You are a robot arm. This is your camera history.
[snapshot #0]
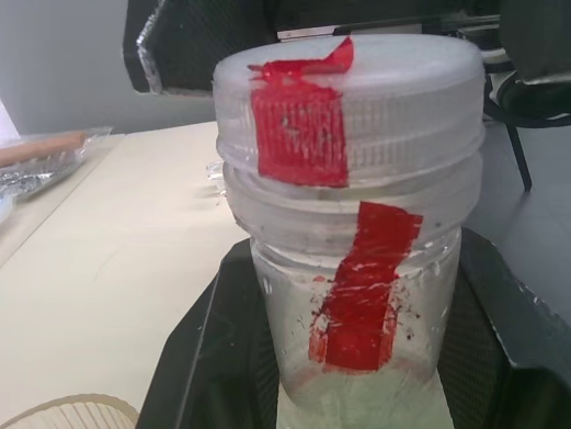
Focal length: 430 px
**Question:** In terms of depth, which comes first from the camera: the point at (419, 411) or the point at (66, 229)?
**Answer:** point at (419, 411)

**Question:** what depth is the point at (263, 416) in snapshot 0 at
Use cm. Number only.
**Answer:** 6.2

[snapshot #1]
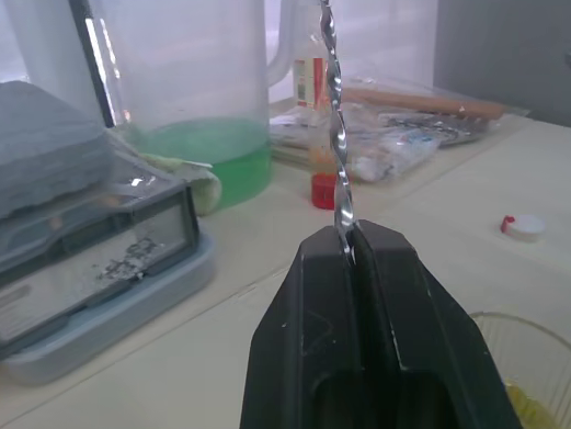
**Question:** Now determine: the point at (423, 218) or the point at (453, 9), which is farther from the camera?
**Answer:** point at (453, 9)

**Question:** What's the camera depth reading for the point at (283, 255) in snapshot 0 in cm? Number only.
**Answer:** 6.1

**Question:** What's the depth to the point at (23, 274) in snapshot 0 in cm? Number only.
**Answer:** 37.1

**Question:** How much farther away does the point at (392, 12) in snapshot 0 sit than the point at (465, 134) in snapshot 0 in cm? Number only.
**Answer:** 4.2

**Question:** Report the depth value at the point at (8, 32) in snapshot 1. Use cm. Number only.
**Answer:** 62.5

